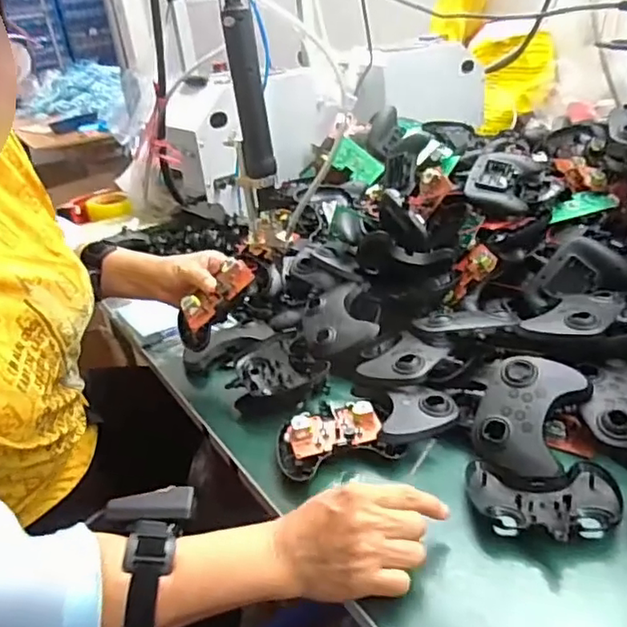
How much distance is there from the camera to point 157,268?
28.98 inches

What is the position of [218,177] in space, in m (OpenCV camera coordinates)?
(-0.191, -0.273, 1.206)

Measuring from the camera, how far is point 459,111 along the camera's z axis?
1.56 m

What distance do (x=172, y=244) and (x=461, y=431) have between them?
75.5cm

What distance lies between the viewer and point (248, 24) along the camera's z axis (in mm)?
721

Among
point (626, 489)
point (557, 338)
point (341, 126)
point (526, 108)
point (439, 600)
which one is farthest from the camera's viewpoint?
point (526, 108)

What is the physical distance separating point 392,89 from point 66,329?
1.14m

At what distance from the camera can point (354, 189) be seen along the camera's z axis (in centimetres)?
104.8

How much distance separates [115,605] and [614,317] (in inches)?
21.45

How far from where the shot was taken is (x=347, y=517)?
1.490 ft

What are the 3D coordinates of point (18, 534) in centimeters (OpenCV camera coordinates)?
(-22.2, 16.6, 45.2)

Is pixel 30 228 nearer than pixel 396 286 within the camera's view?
Yes

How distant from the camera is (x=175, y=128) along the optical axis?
3.838ft

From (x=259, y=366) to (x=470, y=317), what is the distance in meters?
0.26

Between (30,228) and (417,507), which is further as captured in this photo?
(30,228)

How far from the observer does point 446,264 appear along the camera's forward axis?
0.77 metres

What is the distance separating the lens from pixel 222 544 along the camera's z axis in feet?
1.53

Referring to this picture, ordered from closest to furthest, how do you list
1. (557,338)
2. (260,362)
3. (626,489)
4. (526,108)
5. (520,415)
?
1. (626,489)
2. (520,415)
3. (557,338)
4. (260,362)
5. (526,108)

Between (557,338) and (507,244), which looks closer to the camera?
(557,338)

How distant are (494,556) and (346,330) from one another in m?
0.31

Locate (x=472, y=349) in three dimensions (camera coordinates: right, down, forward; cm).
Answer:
(17.2, 3.9, 65.1)

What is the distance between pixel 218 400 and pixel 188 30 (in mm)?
1138

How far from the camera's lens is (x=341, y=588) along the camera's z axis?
0.44 metres
